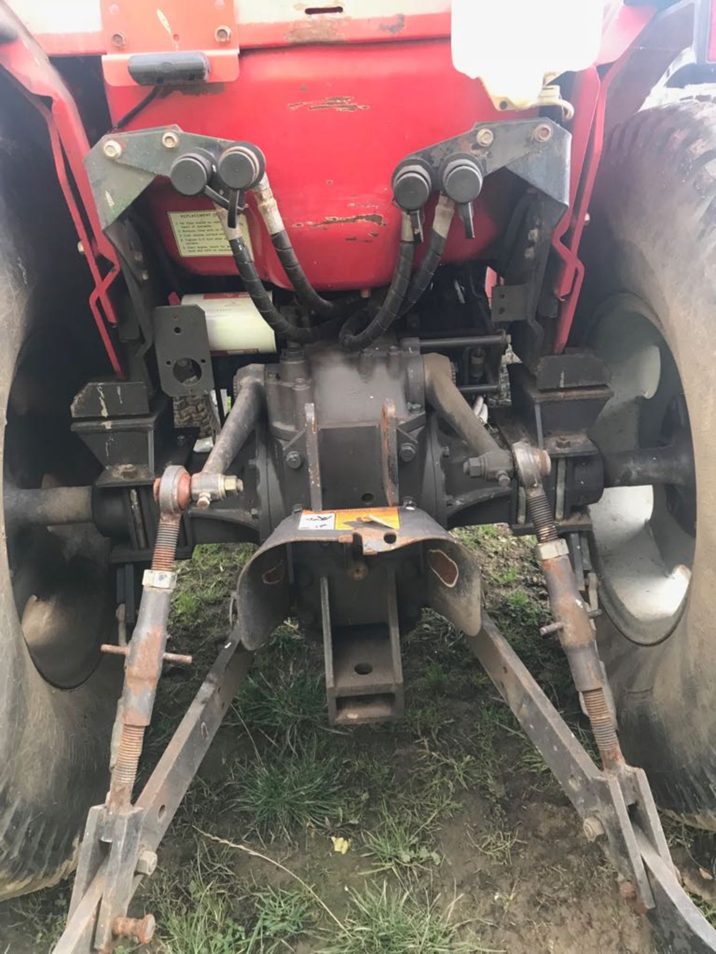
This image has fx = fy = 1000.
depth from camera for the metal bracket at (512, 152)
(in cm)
110
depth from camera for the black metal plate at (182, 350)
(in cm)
131
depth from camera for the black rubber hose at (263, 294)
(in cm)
119
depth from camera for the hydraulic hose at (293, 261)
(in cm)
116
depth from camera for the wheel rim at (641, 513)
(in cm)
168
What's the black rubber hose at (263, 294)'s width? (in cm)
2
